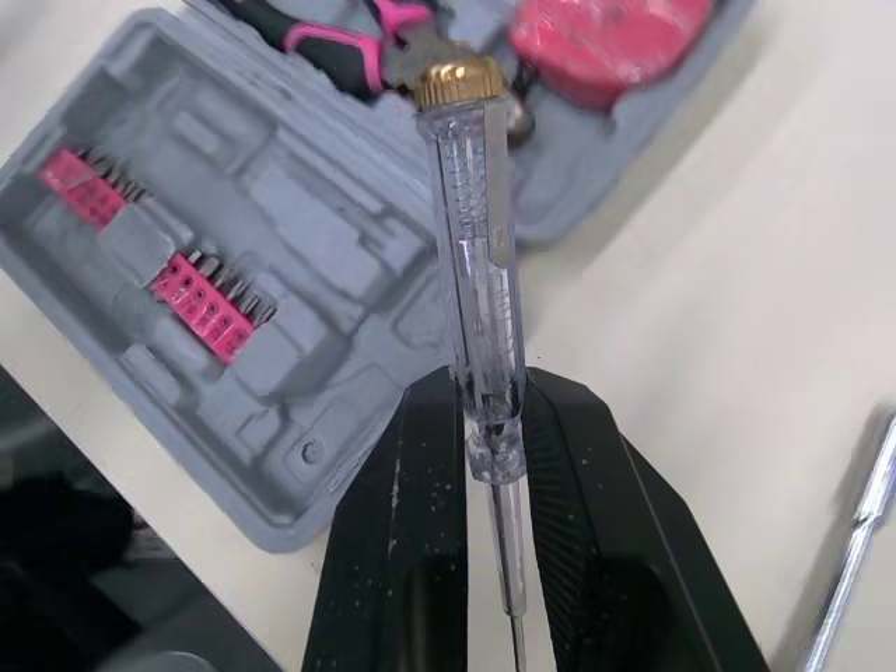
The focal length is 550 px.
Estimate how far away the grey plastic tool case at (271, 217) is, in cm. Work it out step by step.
True size ≈ 13.5 cm
Edge pixels: (121, 395), (365, 106)
Size in pixels = √((365 - 121)² + (395 - 106)²) = 378 px
Depth = focal length × true size / size in pixels = 550 × 13.5 / 378 = 19.6 cm
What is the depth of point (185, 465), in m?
0.186
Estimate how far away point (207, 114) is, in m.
0.216
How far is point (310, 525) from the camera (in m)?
0.171
